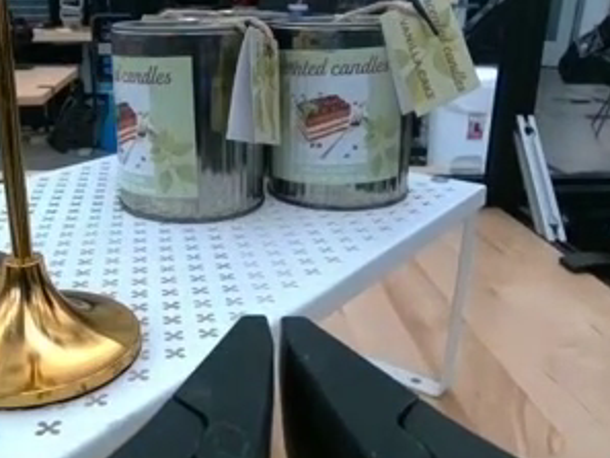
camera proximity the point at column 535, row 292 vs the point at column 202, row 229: The point at column 202, row 229.
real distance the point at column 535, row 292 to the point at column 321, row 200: 32.4 cm.
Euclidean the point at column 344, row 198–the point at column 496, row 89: 50.6 cm.
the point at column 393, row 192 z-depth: 34.9 cm.
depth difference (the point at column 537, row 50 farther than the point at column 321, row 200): 42.7 cm.
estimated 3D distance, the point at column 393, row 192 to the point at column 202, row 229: 10.3 cm.
